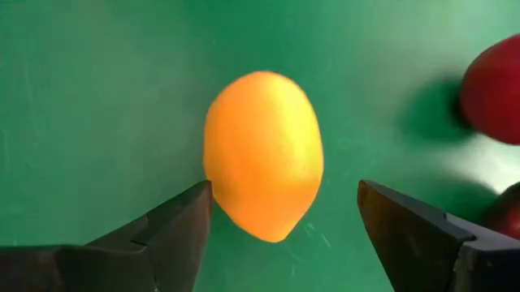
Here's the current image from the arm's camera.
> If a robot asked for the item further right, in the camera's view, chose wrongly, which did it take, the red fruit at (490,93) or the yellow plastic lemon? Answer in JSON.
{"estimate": "the yellow plastic lemon"}
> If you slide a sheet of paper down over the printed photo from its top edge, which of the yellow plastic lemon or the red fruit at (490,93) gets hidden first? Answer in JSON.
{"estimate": "the red fruit"}
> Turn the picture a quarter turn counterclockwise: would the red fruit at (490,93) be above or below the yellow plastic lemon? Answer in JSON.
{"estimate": "above"}
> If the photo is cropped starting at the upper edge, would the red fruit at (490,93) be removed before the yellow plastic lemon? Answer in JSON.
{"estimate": "yes"}
